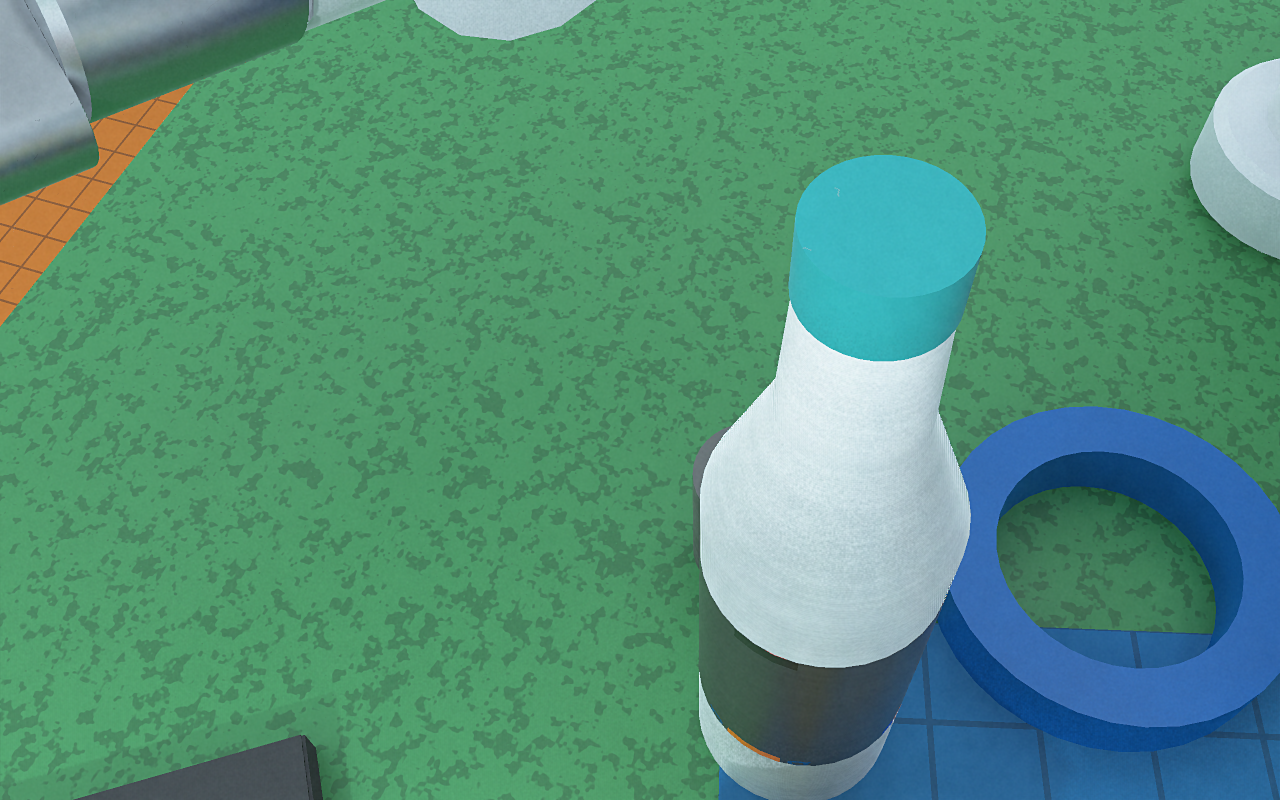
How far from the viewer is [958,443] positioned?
0.438 m

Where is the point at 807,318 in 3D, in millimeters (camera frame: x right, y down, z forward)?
(28, -13, 200)

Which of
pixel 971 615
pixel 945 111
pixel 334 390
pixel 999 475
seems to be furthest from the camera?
pixel 945 111

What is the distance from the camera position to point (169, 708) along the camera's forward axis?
0.394m

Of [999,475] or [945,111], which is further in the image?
[945,111]

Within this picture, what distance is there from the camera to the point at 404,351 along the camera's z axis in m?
0.470

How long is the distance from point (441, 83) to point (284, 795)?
12.77 inches

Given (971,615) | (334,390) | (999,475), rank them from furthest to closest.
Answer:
(334,390) → (999,475) → (971,615)

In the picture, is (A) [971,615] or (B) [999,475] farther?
(B) [999,475]

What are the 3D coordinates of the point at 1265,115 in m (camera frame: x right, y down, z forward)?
(0.245, -0.111, 0.473)

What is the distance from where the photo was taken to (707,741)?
1.233 ft

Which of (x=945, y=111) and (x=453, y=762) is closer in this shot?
(x=453, y=762)

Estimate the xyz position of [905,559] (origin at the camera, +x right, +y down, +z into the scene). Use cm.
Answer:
(5.4, 3.2, 24.5)

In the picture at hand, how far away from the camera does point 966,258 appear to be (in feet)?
0.616

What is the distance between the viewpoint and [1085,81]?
53.7 cm

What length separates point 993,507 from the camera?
0.395 metres

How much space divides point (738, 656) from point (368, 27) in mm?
402

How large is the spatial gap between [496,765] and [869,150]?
0.299 meters

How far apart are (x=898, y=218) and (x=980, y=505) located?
22.4 centimetres

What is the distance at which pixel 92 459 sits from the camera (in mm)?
448

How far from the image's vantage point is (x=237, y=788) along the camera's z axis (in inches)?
14.37

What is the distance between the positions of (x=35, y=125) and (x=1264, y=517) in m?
0.368

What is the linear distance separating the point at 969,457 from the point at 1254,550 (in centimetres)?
9.2
